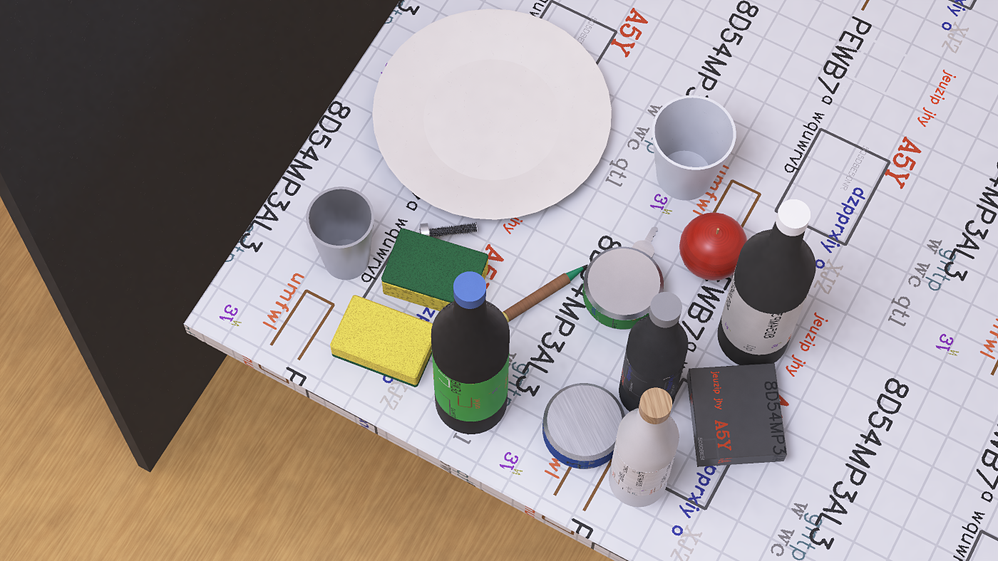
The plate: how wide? 0.26 m.
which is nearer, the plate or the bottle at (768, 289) The bottle.
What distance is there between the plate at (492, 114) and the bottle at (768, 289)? 0.44 m.
